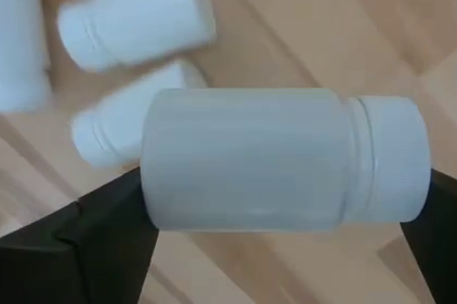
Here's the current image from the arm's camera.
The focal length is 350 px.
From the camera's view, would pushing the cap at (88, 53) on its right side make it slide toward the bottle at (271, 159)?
No.
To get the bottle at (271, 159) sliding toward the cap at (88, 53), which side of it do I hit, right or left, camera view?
Right.
